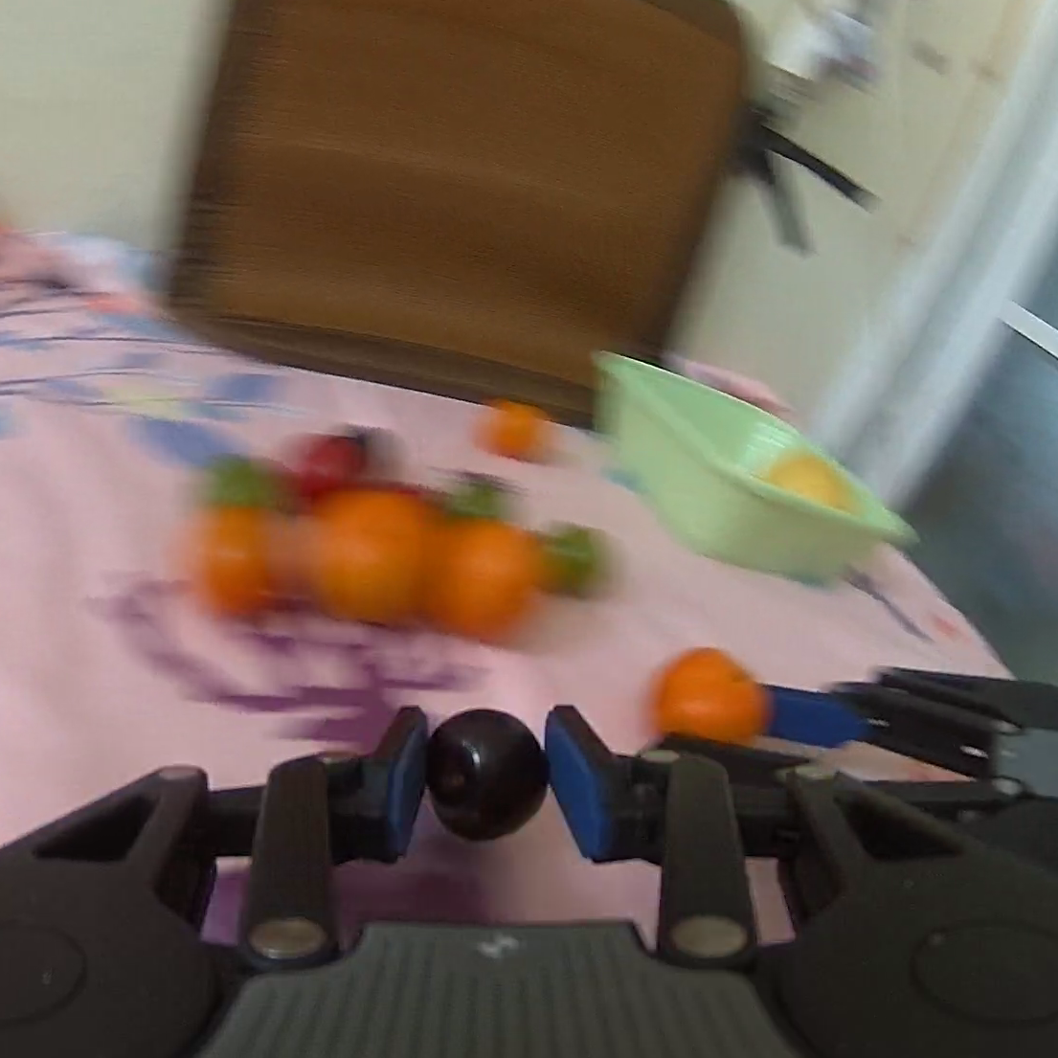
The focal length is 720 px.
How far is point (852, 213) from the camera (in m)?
0.562
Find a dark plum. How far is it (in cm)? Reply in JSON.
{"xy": [487, 796], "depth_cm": 13.0}
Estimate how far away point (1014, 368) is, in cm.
52.5
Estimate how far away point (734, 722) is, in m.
0.207
